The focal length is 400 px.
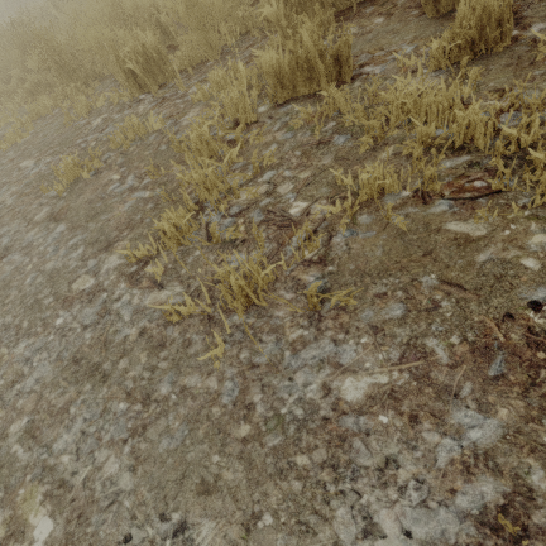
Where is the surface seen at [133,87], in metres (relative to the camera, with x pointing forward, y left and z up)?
(4.02, 1.38, 1.79)

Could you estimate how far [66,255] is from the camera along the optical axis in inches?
90.5

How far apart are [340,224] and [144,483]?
119 cm

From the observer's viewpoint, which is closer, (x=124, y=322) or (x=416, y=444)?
(x=416, y=444)

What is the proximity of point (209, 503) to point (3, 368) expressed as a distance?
1.32m

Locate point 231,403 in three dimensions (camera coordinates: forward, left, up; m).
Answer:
(1.24, 0.13, -0.42)

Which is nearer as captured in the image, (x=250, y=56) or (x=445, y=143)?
(x=445, y=143)

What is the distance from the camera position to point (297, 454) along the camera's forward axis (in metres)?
1.07

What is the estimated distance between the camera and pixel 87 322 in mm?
1780

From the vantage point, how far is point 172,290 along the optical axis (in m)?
1.75

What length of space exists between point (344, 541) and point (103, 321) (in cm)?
133

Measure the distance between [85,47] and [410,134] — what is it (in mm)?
3822

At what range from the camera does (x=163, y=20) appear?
4739 millimetres

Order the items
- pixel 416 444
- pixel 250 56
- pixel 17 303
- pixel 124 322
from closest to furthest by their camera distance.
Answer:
1. pixel 416 444
2. pixel 124 322
3. pixel 17 303
4. pixel 250 56

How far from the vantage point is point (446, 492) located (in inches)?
35.8

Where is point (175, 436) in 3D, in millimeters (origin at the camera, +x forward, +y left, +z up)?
(1217, 314, -522)

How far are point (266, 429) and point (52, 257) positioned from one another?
1.86 meters

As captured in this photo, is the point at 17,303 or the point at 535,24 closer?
the point at 17,303

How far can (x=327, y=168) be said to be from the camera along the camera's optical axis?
79.0 inches

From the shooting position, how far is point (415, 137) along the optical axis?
6.39 feet

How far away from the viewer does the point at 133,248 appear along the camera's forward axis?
6.89 feet

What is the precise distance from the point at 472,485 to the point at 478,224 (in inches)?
34.3

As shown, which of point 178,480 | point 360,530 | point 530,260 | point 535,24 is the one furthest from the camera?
point 535,24
